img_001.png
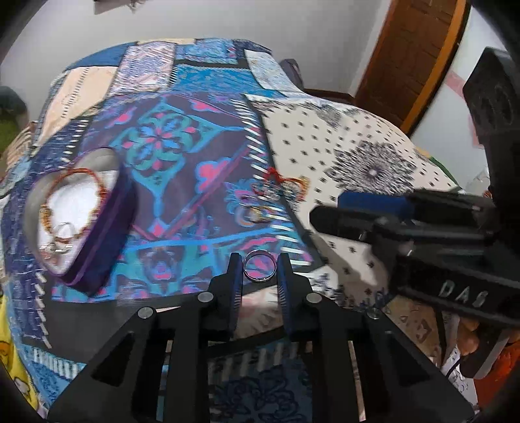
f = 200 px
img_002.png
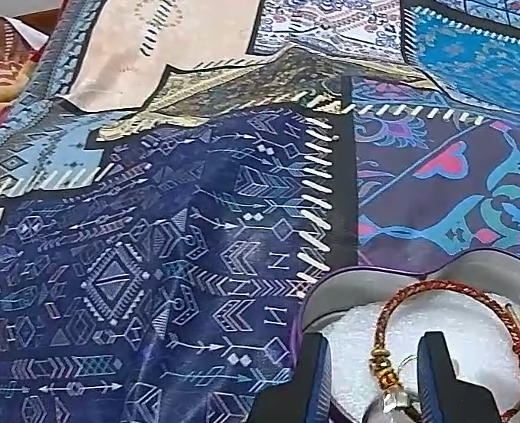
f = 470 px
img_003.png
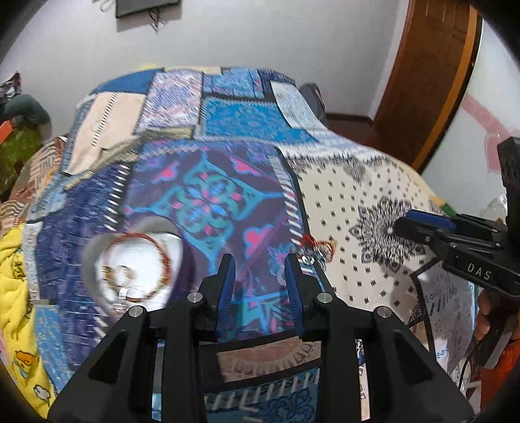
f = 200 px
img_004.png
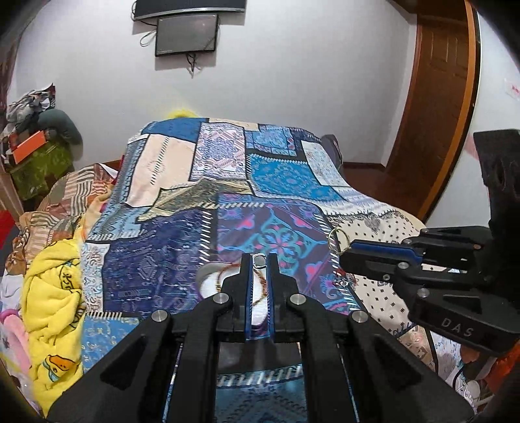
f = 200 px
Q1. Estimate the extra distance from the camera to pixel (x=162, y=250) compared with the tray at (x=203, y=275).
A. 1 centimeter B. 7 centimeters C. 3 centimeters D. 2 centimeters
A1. C

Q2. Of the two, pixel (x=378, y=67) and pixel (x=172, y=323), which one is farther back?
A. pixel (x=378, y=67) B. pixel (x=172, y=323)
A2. A

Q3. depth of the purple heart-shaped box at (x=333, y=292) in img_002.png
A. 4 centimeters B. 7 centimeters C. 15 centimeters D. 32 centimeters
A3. C

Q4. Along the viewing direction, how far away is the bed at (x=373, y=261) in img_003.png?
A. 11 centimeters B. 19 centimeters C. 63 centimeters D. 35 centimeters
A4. B

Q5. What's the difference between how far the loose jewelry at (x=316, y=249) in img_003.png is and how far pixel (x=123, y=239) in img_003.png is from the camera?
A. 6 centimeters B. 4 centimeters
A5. A

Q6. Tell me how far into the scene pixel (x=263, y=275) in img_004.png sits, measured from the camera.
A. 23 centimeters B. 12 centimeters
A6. A

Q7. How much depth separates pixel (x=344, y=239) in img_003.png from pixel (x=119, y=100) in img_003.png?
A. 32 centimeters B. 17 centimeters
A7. B

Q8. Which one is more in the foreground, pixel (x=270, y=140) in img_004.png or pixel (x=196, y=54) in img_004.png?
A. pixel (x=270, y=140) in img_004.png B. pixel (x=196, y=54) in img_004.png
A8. A

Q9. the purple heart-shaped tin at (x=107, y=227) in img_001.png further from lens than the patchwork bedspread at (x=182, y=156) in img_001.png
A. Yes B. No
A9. B

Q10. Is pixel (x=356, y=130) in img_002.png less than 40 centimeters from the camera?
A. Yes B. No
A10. A

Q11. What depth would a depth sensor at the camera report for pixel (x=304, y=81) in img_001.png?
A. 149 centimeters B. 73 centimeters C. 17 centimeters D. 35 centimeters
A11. A

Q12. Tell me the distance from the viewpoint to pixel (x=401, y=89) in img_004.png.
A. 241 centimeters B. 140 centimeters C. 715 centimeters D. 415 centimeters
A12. B

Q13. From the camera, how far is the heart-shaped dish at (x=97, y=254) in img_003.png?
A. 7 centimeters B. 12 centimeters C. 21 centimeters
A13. B

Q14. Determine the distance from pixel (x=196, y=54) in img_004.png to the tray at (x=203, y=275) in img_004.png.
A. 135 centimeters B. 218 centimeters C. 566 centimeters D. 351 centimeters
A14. A

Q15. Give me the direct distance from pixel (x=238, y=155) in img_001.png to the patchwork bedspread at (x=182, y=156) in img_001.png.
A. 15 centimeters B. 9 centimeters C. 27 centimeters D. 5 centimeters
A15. D

